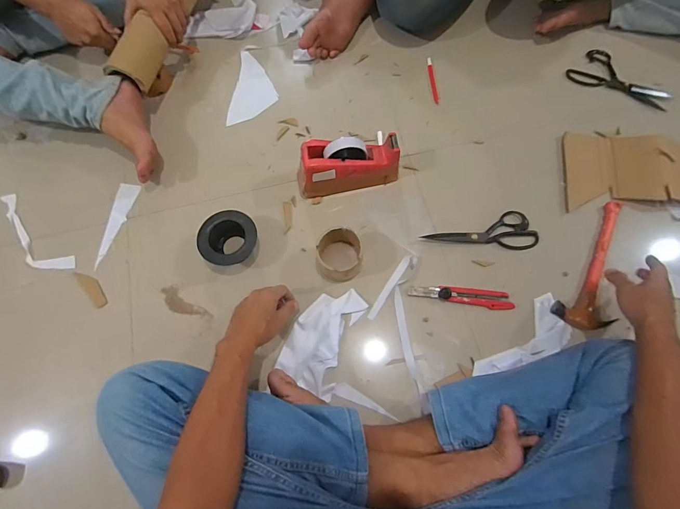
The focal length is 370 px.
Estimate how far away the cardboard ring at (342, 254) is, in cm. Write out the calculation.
Opposite edges: (339, 227), (339, 282)
Real size parallel to the image plane: about 9.8 cm
Apparent size = 282 - 227 = 55 px
Depth = focal length * real size / apparent size = 370 * 9.8 / 55 = 65.9 cm
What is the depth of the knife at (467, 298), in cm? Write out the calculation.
Opposite edges: (407, 291), (514, 303)
Real size parallel to the image plane: about 19.4 cm
Apparent size = sqrt((514 - 407)^2 + (303 - 291)^2) = 108 px
Depth = focal length * real size / apparent size = 370 * 19.4 / 108 = 66.5 cm
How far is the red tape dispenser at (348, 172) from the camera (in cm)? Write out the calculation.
Opposite edges: (298, 170), (399, 161)
Real size parallel to the image plane: about 19.8 cm
Apparent size = sqrt((399 - 298)^2 + (170 - 161)^2) = 101 px
Depth = focal length * real size / apparent size = 370 * 19.8 / 101 = 72.5 cm
